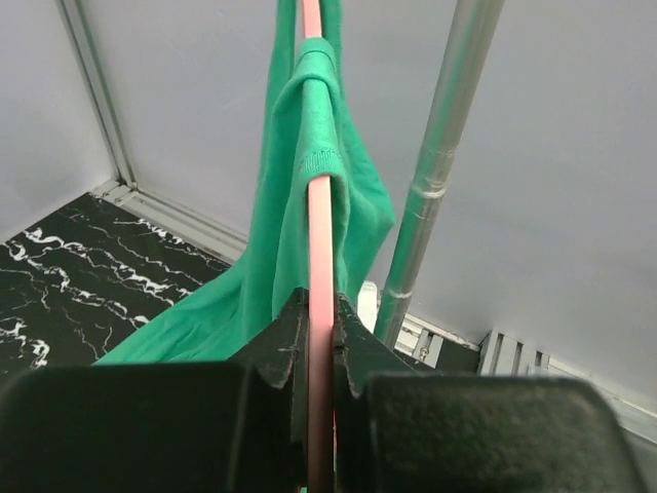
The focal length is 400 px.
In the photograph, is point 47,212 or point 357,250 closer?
point 357,250

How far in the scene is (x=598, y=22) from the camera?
0.32 m

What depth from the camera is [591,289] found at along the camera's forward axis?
486 mm

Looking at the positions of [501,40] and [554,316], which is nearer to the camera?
[501,40]

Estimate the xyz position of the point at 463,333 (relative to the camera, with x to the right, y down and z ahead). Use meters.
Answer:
(0.210, 0.130, 0.628)

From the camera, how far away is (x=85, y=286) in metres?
0.59

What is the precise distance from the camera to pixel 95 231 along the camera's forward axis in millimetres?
662

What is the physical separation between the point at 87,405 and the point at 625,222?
508mm

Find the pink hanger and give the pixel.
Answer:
(319, 236)

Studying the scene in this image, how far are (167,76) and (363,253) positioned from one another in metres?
0.53

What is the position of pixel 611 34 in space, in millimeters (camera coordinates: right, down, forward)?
(231, -177, 325)

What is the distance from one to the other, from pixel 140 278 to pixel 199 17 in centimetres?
37.5

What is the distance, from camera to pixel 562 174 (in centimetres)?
41.4

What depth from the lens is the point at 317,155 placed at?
0.428 feet

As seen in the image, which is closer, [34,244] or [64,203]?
[34,244]

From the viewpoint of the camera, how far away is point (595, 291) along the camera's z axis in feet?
1.59

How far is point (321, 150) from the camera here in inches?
5.18

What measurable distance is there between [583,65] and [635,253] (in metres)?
0.22
